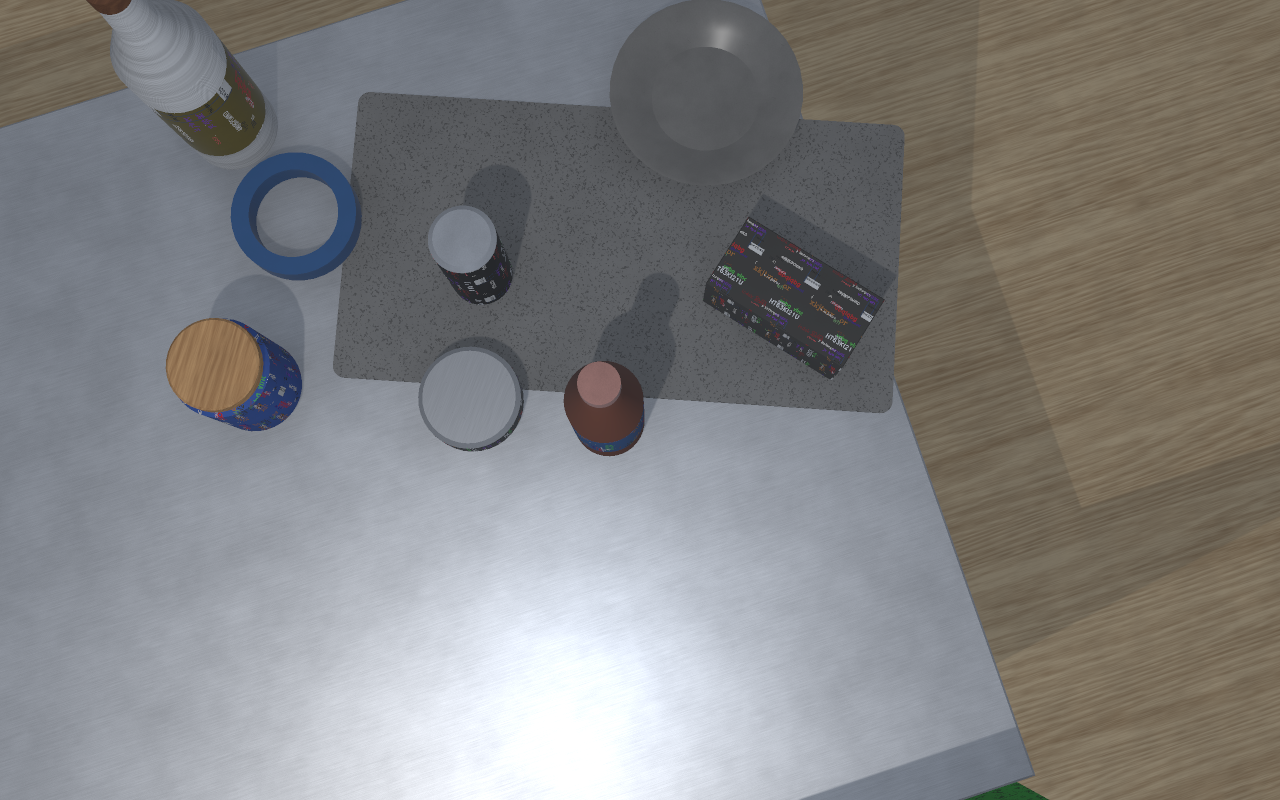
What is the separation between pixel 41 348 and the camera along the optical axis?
1212mm

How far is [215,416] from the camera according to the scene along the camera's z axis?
3.588ft

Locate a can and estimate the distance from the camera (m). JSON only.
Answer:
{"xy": [471, 399], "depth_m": 1.166}

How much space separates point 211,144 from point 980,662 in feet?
2.503

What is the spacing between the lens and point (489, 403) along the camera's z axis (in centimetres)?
116.5

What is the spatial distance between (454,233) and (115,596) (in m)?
0.429

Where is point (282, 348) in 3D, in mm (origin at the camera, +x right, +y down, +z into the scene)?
(-299, -43, 1186)

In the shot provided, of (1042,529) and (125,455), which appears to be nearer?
(125,455)

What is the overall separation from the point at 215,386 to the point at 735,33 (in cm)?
53.1

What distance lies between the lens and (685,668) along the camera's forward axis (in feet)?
3.849

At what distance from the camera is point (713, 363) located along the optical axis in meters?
1.203

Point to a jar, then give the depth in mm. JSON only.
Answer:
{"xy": [233, 374], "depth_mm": 1078}

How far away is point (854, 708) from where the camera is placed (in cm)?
116.8

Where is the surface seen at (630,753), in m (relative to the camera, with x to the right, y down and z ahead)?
(-0.008, 0.291, 1.165)

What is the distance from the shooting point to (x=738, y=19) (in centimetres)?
122.4

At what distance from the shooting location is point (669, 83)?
1231mm

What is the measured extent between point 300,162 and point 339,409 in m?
0.213

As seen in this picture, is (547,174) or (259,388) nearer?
(259,388)

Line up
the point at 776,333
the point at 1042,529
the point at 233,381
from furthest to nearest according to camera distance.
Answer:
the point at 1042,529, the point at 776,333, the point at 233,381
